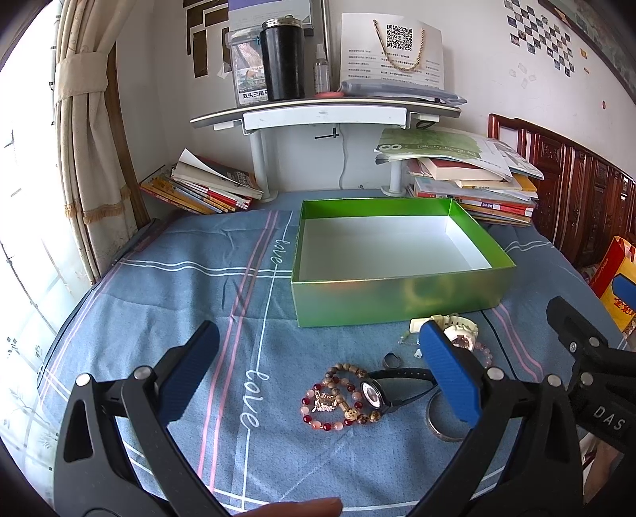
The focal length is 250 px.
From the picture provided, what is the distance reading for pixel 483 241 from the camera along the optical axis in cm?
30.8

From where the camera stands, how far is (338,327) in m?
0.282

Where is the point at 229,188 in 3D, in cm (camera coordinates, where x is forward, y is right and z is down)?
(51.8, -20.0, -14.6)

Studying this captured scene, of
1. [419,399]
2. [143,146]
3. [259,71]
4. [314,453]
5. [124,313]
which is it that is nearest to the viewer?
[314,453]

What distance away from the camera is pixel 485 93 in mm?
481

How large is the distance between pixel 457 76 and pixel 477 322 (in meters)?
0.647

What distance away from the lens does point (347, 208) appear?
1.352 feet

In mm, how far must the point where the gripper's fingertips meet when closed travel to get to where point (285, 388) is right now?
139

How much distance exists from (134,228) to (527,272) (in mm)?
834

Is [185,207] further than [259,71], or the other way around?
[185,207]

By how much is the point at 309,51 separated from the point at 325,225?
362 mm

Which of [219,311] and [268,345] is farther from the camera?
[219,311]

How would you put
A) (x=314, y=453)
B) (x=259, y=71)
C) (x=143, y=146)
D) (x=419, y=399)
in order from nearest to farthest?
1. (x=314, y=453)
2. (x=419, y=399)
3. (x=259, y=71)
4. (x=143, y=146)

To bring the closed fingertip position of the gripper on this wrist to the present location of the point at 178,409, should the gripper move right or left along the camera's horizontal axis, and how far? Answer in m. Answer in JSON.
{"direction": "left", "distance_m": 0.050}

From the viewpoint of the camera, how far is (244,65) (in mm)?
365

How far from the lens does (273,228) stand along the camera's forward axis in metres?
0.486

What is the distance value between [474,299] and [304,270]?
24.4 centimetres

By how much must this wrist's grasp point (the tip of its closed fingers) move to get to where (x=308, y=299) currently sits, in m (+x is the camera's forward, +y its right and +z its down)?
(0.123, -0.009, 0.014)

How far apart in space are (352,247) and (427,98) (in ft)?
0.957

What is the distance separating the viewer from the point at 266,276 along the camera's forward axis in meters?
0.365

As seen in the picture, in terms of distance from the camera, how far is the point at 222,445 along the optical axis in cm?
16.2

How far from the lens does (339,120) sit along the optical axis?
1.052 feet

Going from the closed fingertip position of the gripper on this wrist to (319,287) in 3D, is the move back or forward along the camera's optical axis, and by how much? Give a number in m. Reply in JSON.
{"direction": "forward", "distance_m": 0.112}

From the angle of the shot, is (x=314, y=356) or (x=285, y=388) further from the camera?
(x=314, y=356)

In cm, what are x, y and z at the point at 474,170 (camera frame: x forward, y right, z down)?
(37.7, 29.8, -15.6)

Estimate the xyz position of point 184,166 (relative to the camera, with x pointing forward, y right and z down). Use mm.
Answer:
(463, -297, -192)

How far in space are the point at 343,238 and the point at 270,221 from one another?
16.4 cm
